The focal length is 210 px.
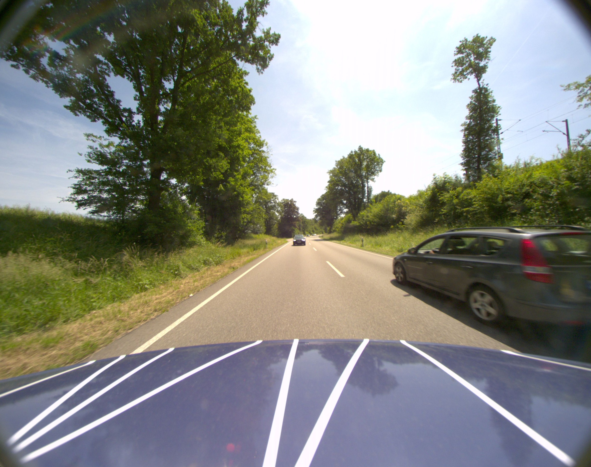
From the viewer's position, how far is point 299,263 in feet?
37.7

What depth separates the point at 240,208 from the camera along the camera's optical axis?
2334 cm

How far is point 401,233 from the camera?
77.4ft

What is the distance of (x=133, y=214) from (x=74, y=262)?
525 centimetres

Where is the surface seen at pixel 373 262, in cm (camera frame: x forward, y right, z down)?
(1141, 422, 145)

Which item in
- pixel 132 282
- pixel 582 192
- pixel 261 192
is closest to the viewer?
pixel 132 282

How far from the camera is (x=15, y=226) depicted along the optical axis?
7720 mm

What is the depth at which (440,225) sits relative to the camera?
18.7 metres

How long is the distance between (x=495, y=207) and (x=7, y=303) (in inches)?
860

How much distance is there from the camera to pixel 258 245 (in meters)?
22.6

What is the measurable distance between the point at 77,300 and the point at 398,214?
3028 cm

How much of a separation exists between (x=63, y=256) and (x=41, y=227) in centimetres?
384

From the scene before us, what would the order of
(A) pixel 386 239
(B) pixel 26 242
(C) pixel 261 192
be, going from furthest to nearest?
(C) pixel 261 192
(A) pixel 386 239
(B) pixel 26 242

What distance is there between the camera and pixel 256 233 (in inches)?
1896

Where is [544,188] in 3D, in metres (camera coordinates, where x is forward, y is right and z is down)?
(11.29, 13.48, -2.58)

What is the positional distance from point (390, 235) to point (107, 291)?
26.0 meters

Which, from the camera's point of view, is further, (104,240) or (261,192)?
(261,192)

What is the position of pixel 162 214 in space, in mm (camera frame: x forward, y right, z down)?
(11427, -7367, -1169)

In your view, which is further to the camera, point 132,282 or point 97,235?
point 97,235

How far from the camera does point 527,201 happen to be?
11.8m

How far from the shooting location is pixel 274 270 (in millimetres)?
9778

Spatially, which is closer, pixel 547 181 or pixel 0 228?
pixel 0 228

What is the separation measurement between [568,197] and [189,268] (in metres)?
18.3
